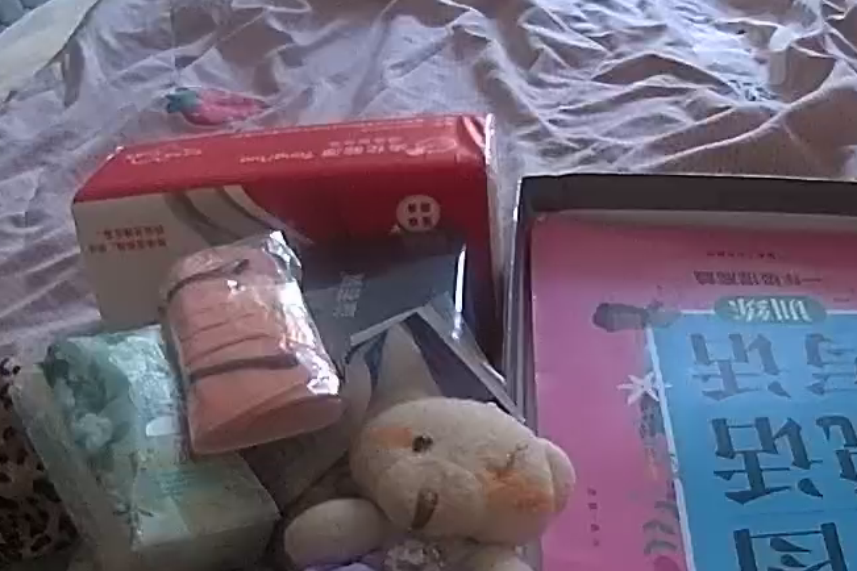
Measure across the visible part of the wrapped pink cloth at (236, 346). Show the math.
True size ≈ 4.4 cm
Edges: (174, 360), (316, 330)
Size in pixels = √((316 - 174)² + (360 - 330)²) = 145 px
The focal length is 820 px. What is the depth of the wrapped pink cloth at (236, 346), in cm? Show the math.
Distance = focal length × true size / size in pixels = 820 × 4.4 / 145 = 24.9 cm
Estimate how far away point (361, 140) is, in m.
0.326
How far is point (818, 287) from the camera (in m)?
0.352
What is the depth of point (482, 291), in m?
0.315
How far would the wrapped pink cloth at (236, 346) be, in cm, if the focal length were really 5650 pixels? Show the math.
Distance = focal length × true size / size in pixels = 5650 × 4.4 / 145 = 171.4 cm
